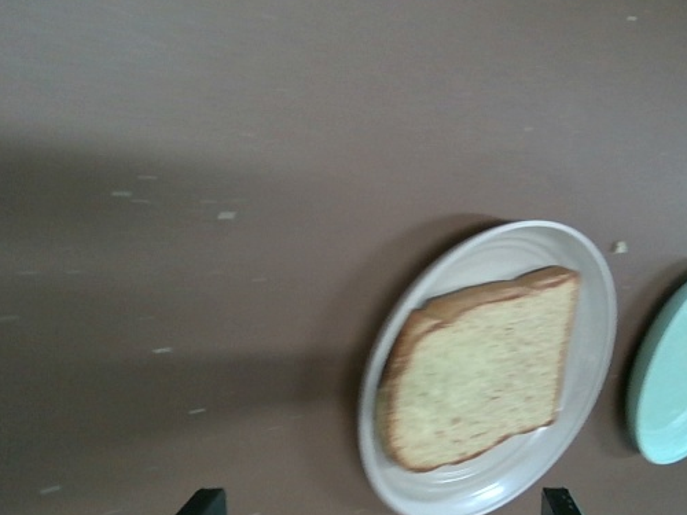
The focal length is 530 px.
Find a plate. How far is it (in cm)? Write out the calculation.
Pixel: (447, 495)
Opposite edges: (394, 508), (577, 233)
Apparent size = √((577 − 394)² + (508 − 233)²) = 330 px
True size ≈ 20.2 cm
Depth = focal length × true size / apparent size = 530 × 20.2 / 330 = 32.4 cm
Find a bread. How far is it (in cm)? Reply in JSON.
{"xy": [474, 371], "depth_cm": 32.0}
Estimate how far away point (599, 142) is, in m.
0.344
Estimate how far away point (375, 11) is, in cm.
23.5
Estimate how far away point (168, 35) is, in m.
0.194
